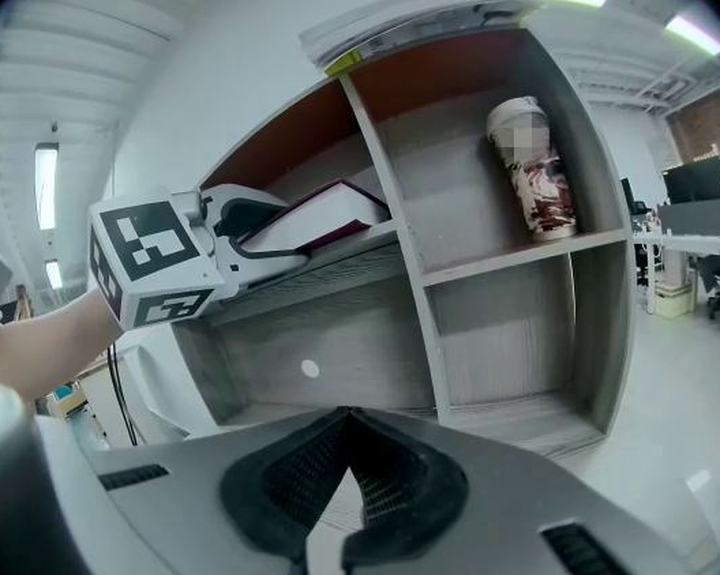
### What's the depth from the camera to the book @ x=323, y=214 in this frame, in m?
Roughly 0.201 m.

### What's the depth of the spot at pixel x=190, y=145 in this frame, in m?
Roughly 0.464 m.

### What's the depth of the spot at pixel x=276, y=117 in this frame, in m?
Roughly 0.231 m.

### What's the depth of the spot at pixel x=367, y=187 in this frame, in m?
Roughly 0.338 m.

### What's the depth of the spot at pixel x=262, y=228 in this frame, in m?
Roughly 0.231 m.

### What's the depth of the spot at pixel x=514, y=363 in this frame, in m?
Roughly 0.299 m.

